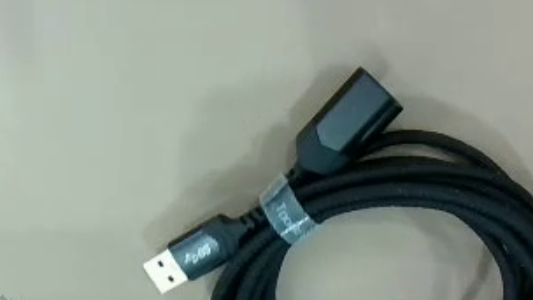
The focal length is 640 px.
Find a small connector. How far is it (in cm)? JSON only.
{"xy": [197, 253], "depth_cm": 19.9}
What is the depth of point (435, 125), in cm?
18.9
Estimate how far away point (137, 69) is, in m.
0.194
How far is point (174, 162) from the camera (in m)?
0.203
